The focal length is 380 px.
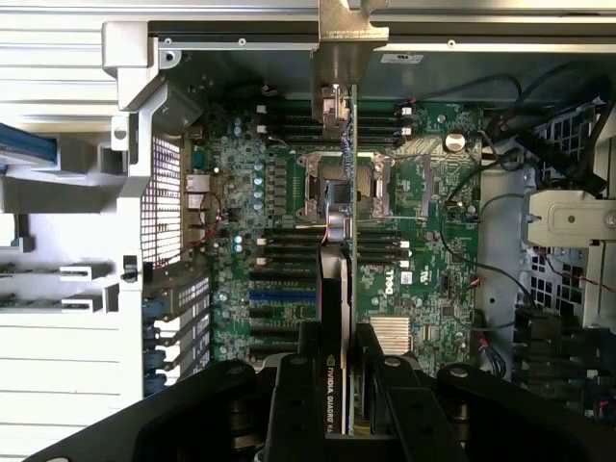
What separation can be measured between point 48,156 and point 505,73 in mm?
432

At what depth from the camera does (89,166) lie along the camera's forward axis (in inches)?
16.79

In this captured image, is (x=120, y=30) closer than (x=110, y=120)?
Yes

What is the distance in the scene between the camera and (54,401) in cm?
45.1

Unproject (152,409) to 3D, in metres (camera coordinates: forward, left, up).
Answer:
(0.085, 0.035, -0.040)

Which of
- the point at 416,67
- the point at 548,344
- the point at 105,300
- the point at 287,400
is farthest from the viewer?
the point at 105,300

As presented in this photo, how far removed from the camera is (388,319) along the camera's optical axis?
403 millimetres

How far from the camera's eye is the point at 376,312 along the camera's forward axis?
0.408 m

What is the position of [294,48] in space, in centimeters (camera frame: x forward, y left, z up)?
(24.9, 0.9, 12.3)

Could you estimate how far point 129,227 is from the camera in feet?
0.849

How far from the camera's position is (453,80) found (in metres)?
0.326

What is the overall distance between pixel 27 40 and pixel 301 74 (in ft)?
1.113

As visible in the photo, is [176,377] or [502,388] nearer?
[502,388]

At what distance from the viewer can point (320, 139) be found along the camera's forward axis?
397 mm

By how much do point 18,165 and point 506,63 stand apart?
500 mm

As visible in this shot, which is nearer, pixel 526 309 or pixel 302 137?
pixel 526 309

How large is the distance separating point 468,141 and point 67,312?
1.533ft

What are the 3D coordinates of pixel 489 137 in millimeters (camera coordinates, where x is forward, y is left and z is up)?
(365, -177, 95)

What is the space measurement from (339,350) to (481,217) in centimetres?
32.5

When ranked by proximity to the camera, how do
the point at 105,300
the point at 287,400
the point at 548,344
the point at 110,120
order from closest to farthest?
the point at 287,400 → the point at 548,344 → the point at 105,300 → the point at 110,120

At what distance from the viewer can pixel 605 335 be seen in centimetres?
32.1

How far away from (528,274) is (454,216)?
11.1 centimetres

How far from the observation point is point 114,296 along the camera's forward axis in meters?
0.403
